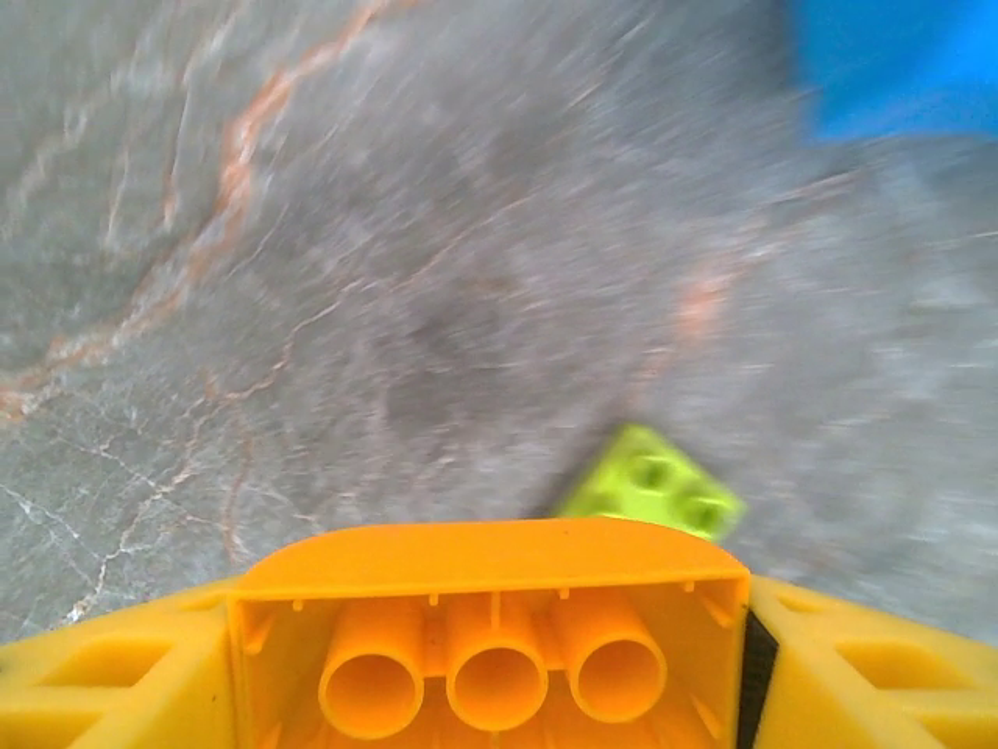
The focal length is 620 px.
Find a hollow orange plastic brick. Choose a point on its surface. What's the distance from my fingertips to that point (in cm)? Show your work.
Where the fingertips would meet: pixel (499, 603), depth ≈ 9.4 cm
Hollow orange plastic brick: pixel (524, 632), depth ≈ 7.3 cm
Forward = object depth − fingertip depth = 7.3 − 9.4 = -2.1 cm
Right of the fingertips ≈ 0.3 cm
Down from the fingertips ≈ -0.4 cm
Distance = √(forward² + right² + down²) = √((-2.1)² + 0.3² + (-0.4)²) = 2.2 cm
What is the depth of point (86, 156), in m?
0.14
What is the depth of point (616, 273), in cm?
14.8
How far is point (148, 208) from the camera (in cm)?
13.8
